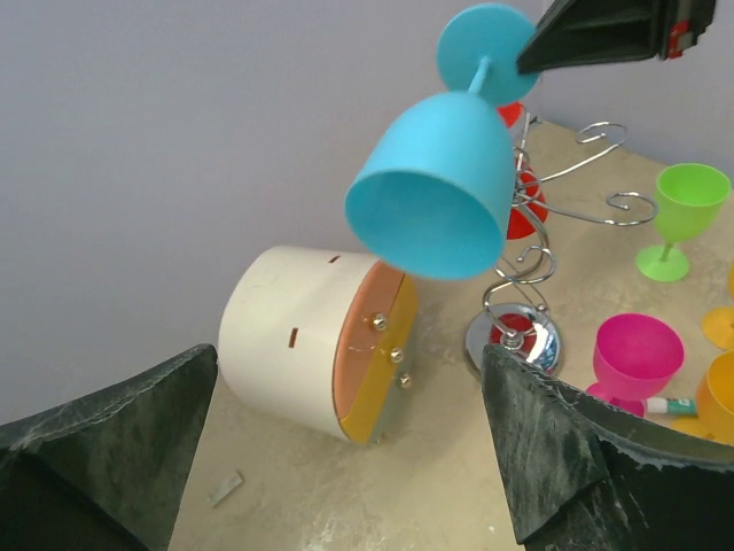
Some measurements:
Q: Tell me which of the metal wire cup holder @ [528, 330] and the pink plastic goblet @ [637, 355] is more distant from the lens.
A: the metal wire cup holder
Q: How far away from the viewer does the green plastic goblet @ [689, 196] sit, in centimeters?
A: roughly 63.5 cm
